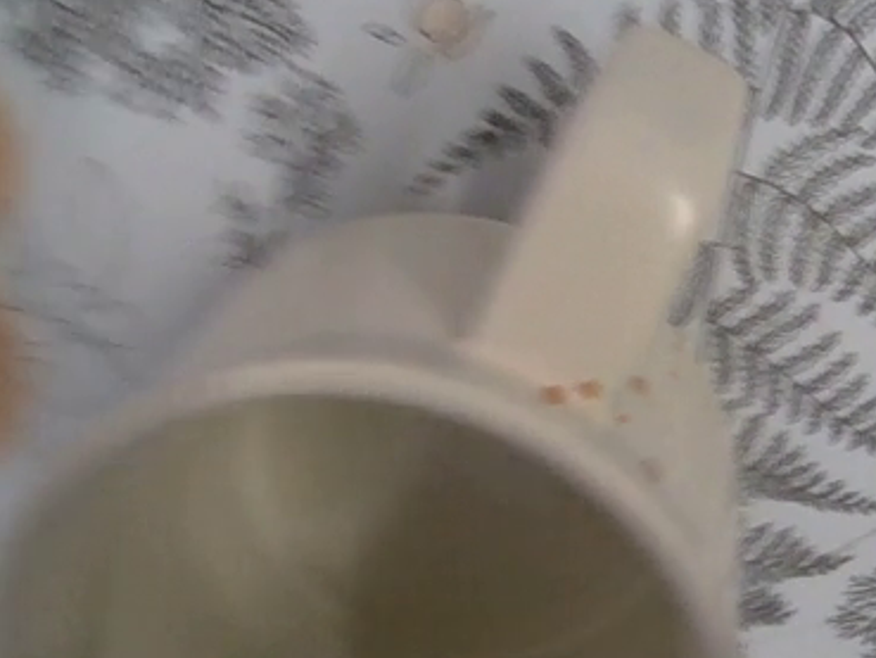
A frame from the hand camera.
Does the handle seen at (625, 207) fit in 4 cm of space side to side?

Yes.

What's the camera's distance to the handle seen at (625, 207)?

I'd estimate 10.3 cm.

